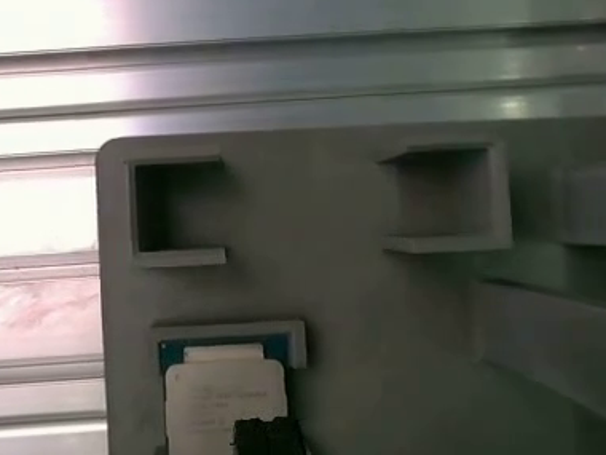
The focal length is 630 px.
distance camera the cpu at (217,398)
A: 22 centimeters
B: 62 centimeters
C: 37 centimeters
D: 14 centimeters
A
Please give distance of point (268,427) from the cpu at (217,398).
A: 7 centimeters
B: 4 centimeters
A
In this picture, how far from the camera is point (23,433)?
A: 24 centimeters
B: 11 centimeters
A
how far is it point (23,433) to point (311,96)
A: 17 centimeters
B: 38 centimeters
A
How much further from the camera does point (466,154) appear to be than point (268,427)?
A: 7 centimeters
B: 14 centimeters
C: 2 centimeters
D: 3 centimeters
A
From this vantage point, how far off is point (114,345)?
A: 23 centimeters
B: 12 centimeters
A
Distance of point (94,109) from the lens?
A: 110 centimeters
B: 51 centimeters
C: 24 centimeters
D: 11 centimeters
C
